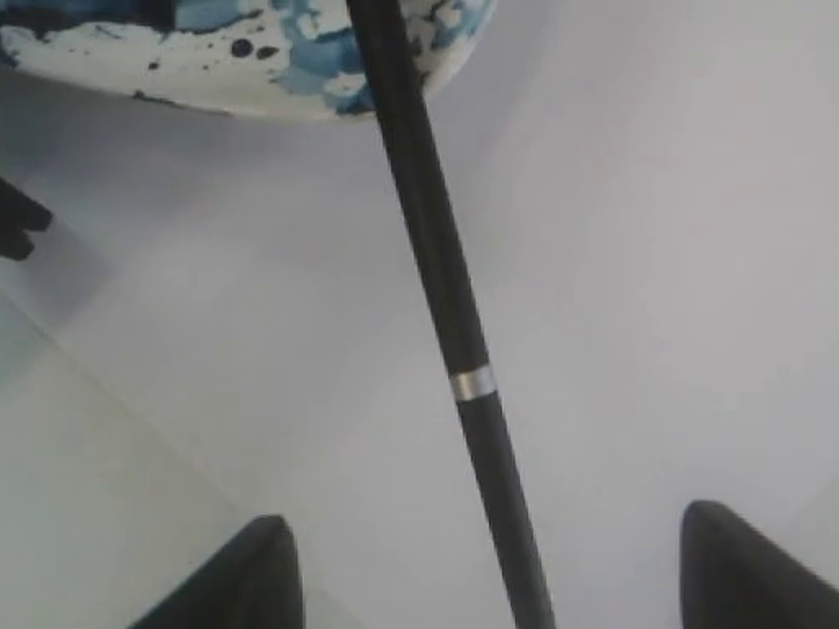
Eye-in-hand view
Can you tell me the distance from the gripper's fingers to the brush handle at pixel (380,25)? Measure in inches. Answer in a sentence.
The distance from the fingertips to the brush handle at pixel (380,25) is 4.5 inches.

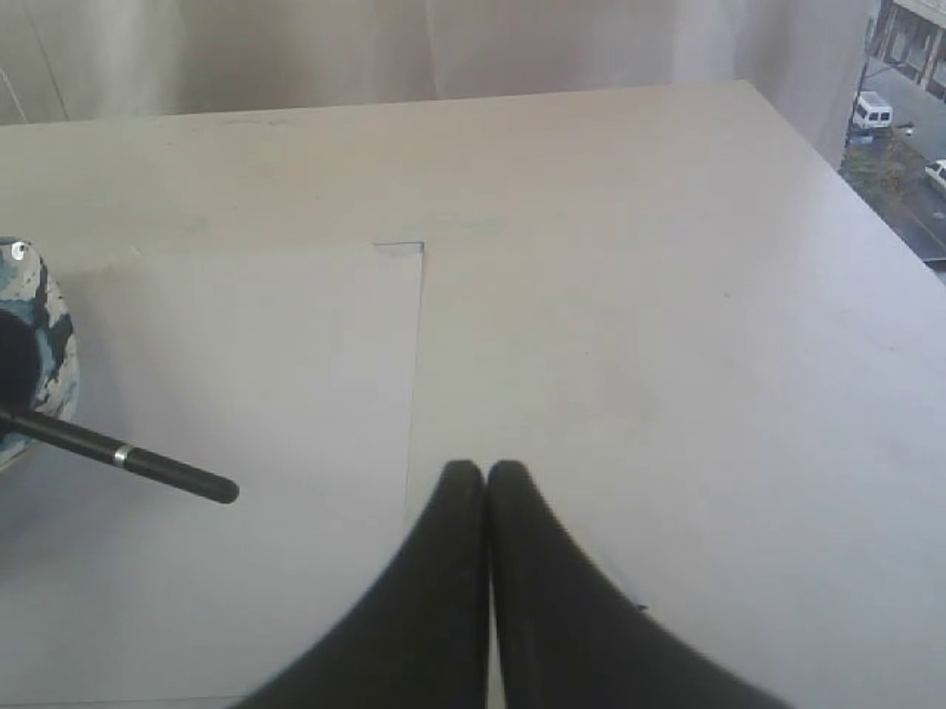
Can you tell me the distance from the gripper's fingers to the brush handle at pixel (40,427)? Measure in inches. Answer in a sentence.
The distance from the fingertips to the brush handle at pixel (40,427) is 10.2 inches.

